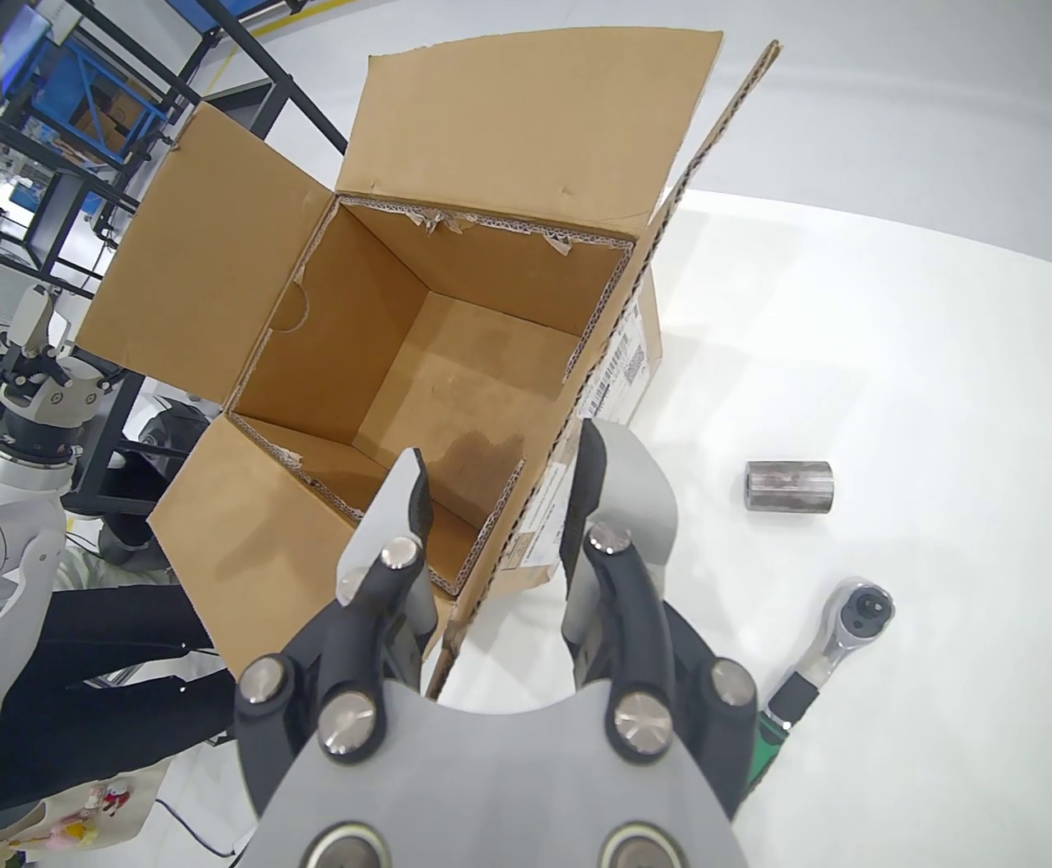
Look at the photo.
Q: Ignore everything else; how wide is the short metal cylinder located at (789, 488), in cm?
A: 3.6 centimetres
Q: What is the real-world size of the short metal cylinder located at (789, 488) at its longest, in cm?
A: 5.8 centimetres
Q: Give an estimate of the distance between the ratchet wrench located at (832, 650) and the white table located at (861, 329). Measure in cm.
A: 24.4 centimetres
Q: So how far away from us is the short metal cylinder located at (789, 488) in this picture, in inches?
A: 10.7 inches
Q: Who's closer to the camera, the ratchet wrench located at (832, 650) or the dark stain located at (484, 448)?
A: the ratchet wrench
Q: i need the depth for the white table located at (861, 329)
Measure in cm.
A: 29.7 centimetres
